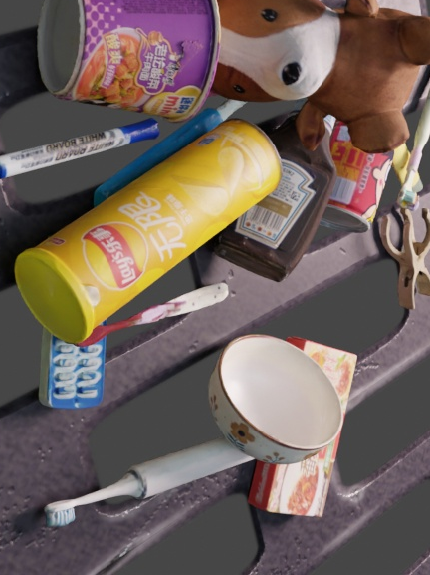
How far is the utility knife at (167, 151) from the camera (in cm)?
73.1
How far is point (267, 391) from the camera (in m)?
0.725
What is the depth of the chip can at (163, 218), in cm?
66.1
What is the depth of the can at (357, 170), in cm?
81.4
